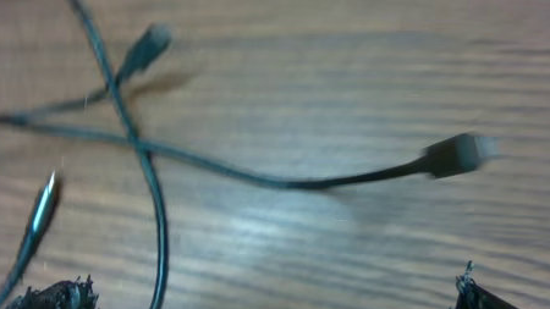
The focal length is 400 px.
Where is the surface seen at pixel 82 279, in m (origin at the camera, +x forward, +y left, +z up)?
(0.201, 0.098, -0.064)

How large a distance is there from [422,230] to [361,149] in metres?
0.053

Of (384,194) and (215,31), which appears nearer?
(384,194)

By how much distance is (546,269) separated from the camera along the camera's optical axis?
20.2 centimetres

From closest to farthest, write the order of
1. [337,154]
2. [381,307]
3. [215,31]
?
[381,307]
[337,154]
[215,31]

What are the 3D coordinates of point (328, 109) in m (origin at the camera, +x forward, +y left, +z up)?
(0.226, -0.030, 0.026)

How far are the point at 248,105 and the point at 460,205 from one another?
0.420 feet

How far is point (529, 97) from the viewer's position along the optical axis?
0.229 metres

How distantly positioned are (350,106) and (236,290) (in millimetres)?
118

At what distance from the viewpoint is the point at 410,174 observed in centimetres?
21.3

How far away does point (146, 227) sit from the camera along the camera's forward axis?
0.208m

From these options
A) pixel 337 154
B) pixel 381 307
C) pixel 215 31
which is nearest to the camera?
pixel 381 307

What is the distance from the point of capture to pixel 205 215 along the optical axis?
0.210 meters

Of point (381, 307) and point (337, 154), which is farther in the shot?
point (337, 154)

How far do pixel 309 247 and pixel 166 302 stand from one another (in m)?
0.077

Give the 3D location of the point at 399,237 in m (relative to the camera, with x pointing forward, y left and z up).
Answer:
(0.207, -0.065, -0.044)

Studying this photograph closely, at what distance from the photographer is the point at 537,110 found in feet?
0.743

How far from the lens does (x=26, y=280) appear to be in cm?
20.1

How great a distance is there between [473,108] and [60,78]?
240 mm

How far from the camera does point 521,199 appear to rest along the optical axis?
0.697 ft

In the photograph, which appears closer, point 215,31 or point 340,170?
point 340,170

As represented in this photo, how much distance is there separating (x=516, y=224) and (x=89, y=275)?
8.85 inches

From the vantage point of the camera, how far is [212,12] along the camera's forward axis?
0.244m
